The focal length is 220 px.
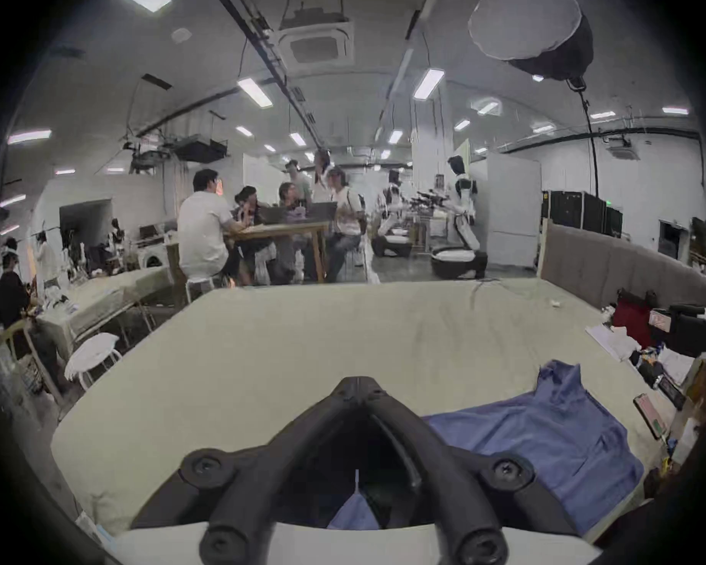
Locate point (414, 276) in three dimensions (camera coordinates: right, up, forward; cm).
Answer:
(78.6, 7.8, 272.5)

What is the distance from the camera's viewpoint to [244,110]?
523.7cm

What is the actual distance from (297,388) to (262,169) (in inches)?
314.21

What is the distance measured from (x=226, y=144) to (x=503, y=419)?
838.8 centimetres

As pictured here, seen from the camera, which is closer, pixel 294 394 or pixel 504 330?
pixel 294 394

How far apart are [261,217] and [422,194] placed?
68.84 inches

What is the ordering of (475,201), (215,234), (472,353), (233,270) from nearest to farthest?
(472,353) → (215,234) → (233,270) → (475,201)

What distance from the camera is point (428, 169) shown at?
511.5 cm

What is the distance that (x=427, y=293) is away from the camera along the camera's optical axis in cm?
91.6

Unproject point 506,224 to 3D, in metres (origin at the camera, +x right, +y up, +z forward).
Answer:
(2.243, 0.865, 2.620)

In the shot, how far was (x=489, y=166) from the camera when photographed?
2.40 m

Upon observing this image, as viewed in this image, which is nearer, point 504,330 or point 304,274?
point 504,330

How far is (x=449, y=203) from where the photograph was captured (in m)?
2.15

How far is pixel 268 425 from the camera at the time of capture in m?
0.33

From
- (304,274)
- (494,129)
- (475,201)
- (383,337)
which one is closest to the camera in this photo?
(383,337)

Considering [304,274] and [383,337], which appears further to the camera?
[304,274]

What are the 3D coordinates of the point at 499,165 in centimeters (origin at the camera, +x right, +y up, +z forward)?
(207.8, 168.3, 235.6)

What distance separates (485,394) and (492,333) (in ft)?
0.90

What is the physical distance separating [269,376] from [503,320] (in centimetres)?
75.9

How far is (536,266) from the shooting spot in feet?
8.91

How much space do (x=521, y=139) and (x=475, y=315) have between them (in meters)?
9.09

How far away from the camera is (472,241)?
241.2 cm

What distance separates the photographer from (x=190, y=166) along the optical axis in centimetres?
538.8
